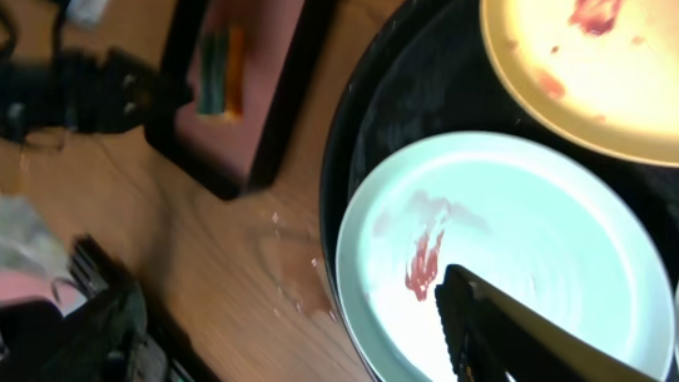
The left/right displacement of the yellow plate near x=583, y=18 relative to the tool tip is 162 mm to the right.
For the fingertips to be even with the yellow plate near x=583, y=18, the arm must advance 157 mm.
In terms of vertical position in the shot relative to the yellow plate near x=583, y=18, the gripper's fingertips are further down.
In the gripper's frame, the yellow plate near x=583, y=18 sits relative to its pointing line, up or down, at 48 mm up.
